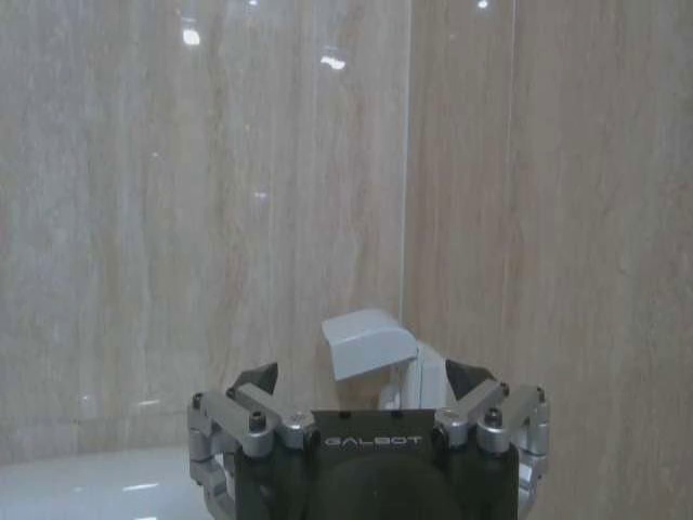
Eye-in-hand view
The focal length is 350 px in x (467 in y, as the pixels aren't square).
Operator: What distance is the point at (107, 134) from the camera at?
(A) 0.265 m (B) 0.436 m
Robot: B
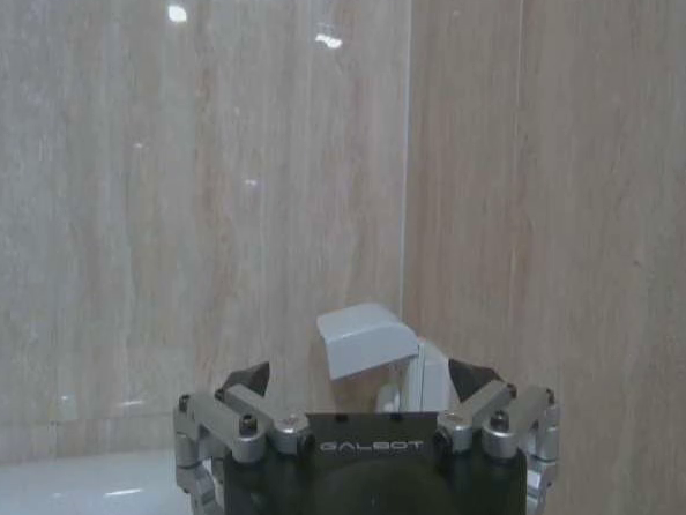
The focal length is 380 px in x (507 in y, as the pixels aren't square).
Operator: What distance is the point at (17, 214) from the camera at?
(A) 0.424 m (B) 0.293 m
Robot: A
